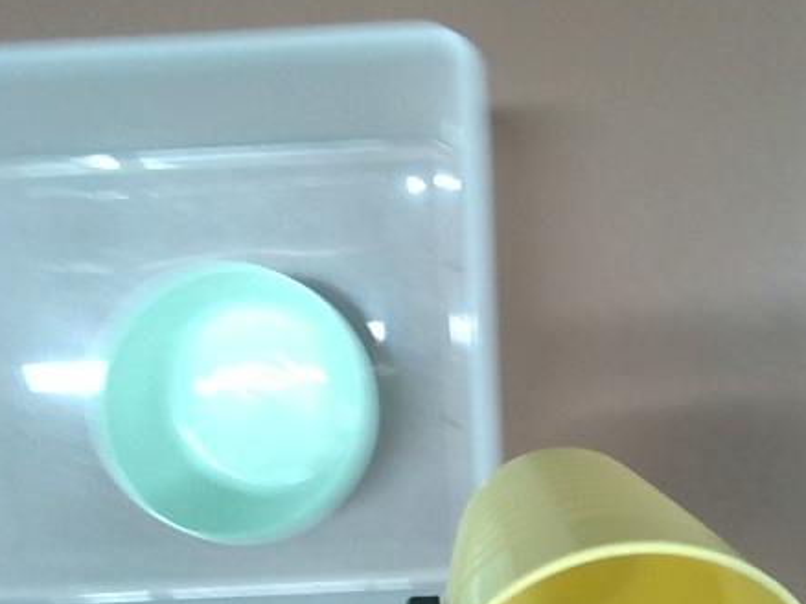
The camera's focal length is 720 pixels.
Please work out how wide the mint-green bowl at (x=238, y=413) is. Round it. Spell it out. Thirteen centimetres
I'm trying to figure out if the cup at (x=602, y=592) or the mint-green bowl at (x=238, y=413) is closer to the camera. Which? The cup
